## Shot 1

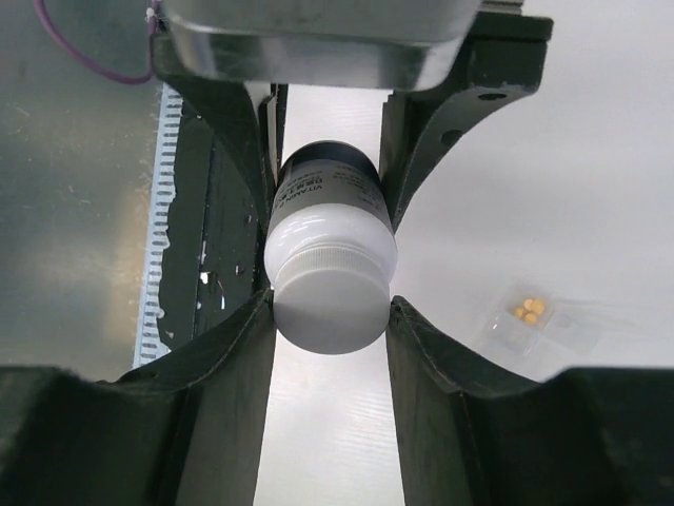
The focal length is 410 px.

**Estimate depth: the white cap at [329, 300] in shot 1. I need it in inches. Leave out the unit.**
5.2

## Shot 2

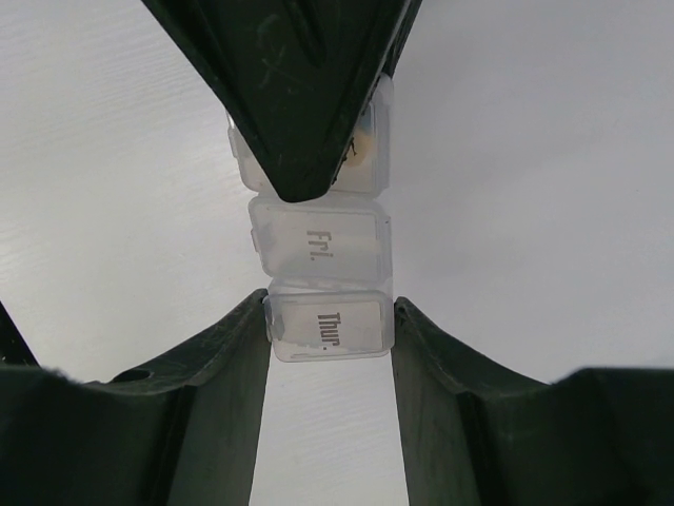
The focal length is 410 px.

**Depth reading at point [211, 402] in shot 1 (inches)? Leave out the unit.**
2.9

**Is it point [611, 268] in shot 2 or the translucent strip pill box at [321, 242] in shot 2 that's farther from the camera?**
point [611, 268] in shot 2

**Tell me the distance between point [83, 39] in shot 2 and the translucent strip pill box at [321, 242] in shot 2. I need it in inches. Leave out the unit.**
8.3

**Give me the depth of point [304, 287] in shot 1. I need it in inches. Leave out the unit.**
5.1

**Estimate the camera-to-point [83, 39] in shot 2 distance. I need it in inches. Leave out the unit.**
8.9

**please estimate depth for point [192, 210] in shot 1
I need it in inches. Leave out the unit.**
17.3

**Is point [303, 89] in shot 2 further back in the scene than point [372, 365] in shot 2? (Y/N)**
N

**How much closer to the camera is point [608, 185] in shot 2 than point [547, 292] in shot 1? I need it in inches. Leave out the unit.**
4.4

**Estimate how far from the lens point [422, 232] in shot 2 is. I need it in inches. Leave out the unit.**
10.5

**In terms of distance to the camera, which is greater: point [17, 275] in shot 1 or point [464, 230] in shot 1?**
point [17, 275] in shot 1

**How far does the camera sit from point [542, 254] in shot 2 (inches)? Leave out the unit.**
10.8

